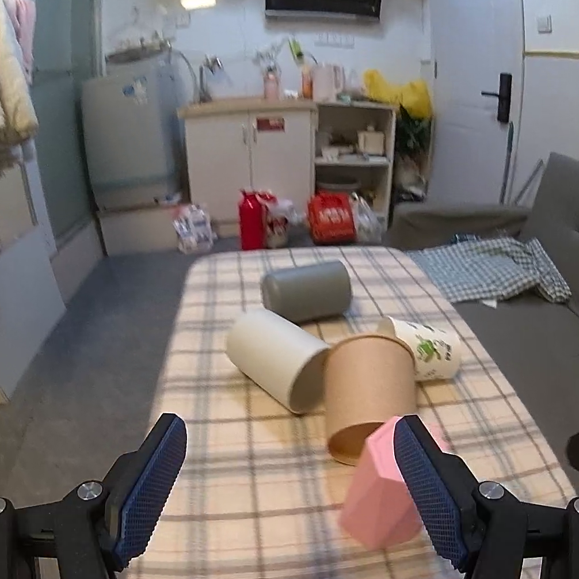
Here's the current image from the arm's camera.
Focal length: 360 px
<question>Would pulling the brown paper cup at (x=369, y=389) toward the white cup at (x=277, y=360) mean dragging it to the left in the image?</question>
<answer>yes</answer>
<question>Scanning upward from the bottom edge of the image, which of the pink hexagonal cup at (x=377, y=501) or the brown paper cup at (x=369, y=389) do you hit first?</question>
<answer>the pink hexagonal cup</answer>
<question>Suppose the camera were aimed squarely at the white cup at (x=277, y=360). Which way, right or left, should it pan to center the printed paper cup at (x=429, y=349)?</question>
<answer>right</answer>
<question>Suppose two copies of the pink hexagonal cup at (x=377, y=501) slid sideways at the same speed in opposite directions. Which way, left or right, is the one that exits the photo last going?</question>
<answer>left</answer>
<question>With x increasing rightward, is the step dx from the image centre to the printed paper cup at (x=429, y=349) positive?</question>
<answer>yes</answer>
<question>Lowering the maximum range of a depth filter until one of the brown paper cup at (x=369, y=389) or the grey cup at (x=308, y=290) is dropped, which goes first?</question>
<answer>the grey cup</answer>
